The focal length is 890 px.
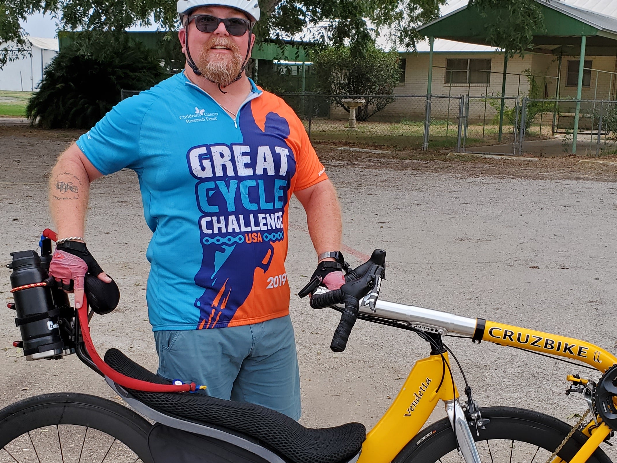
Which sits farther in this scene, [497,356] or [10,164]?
[10,164]

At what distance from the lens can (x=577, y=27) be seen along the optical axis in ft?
68.5

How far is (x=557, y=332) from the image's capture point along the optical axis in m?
5.94

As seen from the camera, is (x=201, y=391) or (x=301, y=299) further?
(x=301, y=299)

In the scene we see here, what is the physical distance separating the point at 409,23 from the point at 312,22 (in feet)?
30.2

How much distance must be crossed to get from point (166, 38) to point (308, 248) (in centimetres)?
1035

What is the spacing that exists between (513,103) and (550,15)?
10.9 metres

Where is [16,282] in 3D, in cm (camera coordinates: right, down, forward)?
(-84, 15, 257)

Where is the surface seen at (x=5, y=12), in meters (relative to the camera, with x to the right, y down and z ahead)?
(-5.02, -3.63, 14.92)

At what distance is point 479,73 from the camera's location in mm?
33074

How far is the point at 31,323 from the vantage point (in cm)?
254

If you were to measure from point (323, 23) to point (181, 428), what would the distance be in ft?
82.2

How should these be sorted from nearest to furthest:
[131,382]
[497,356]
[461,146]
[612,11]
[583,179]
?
[131,382] → [497,356] → [583,179] → [461,146] → [612,11]

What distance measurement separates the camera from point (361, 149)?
2101cm

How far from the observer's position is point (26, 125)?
2823 centimetres

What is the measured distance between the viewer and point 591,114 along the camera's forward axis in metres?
22.6

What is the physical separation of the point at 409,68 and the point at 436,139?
12819 mm

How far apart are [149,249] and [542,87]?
103 ft

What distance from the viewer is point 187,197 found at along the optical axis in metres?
2.82

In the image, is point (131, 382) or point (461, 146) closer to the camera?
point (131, 382)

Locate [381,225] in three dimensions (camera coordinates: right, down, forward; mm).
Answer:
(829, -69, 10169)

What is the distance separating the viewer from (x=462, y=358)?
5483 mm

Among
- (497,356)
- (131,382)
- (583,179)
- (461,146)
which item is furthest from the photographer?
(461,146)
